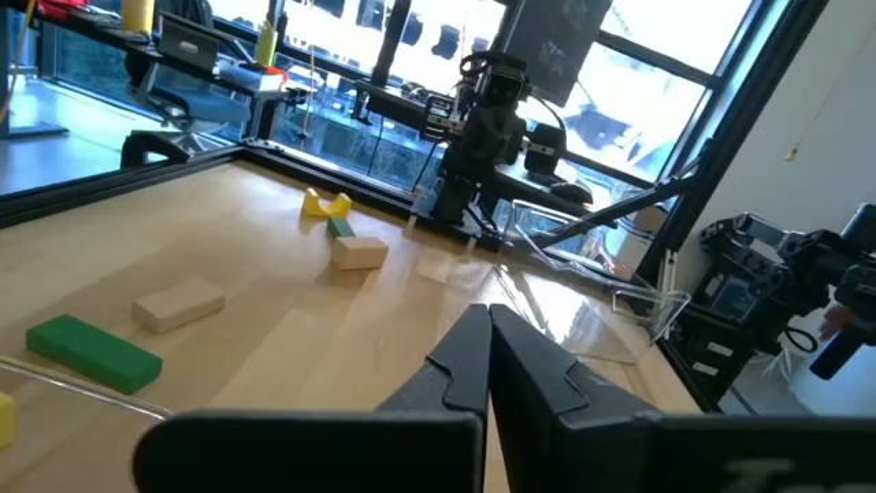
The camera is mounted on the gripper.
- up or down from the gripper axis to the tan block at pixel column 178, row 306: Down
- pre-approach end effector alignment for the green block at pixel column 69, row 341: Left by 24.9 cm, then down by 9.5 cm
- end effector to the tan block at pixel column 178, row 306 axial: 21.4 cm
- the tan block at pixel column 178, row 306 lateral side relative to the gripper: Left
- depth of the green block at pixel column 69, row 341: 27.9 cm
